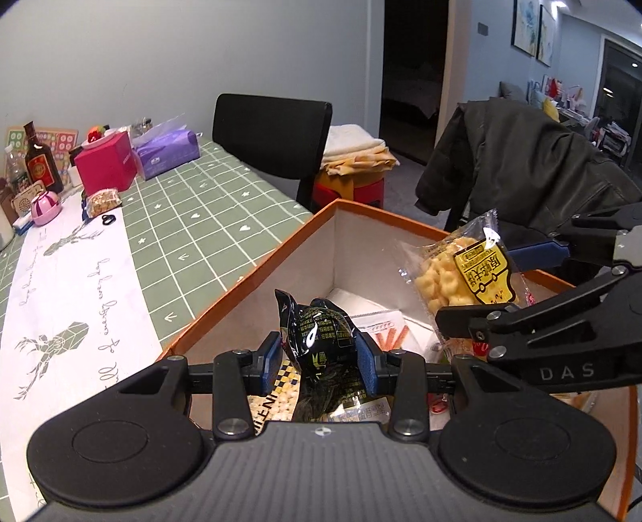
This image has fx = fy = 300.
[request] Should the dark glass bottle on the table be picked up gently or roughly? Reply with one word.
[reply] Gently
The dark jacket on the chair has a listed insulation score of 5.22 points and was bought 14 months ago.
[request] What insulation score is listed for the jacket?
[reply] 5.22 points
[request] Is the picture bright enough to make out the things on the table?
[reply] Yes, the room is lit well enough to see the items on the table clearly.
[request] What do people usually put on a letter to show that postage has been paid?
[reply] A postage stamp
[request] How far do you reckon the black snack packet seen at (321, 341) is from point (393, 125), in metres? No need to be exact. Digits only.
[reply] 3.28
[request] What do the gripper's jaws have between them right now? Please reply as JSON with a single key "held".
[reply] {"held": "black snack packet"}
